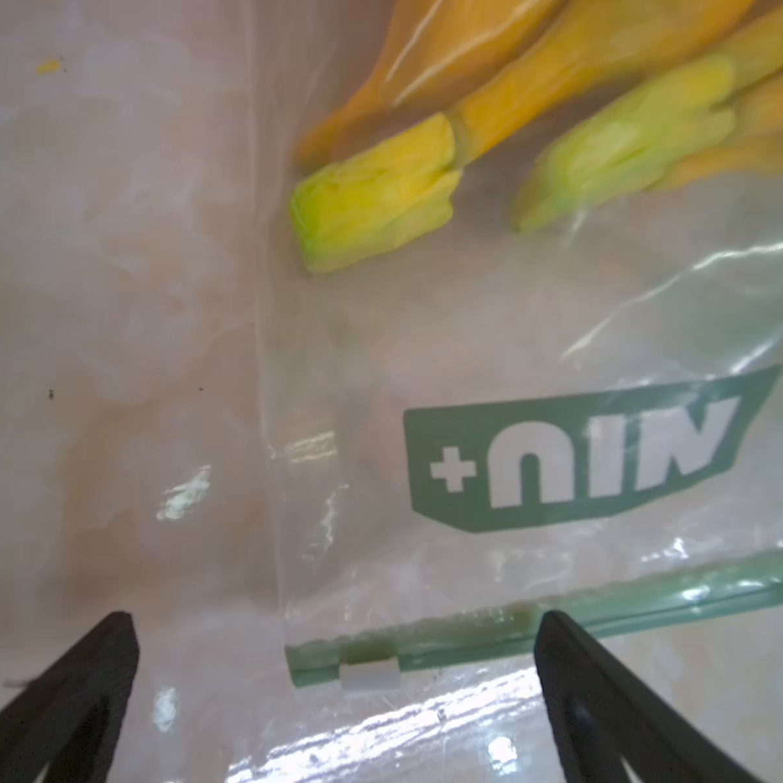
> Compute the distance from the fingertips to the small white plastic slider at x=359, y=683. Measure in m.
0.034 meters
